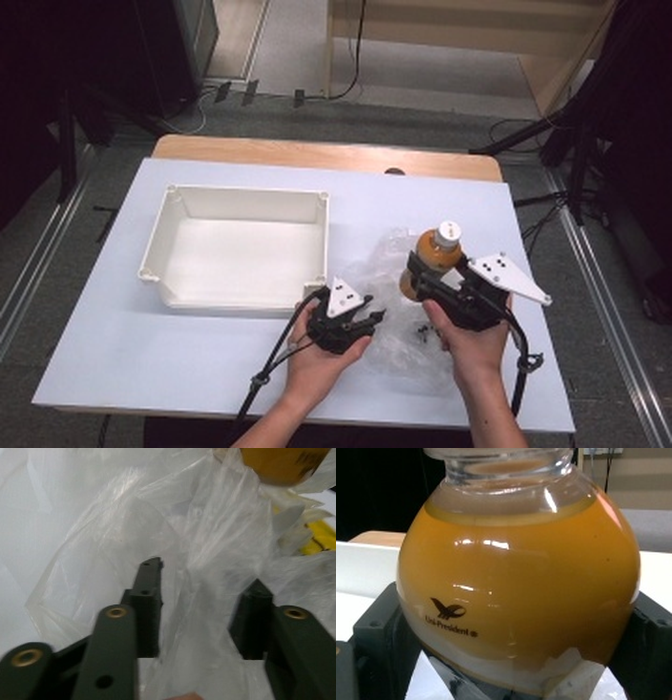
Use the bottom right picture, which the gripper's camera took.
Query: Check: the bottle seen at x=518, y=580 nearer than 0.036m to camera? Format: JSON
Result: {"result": false}
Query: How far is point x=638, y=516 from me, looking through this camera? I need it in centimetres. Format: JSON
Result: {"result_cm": 216.4}
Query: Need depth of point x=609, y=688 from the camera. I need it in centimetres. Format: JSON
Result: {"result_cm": 25.4}
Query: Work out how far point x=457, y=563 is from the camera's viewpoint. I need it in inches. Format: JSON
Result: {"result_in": 2.4}
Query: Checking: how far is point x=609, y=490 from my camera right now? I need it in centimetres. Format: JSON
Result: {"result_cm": 143.1}
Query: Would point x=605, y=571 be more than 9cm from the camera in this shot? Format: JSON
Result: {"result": false}
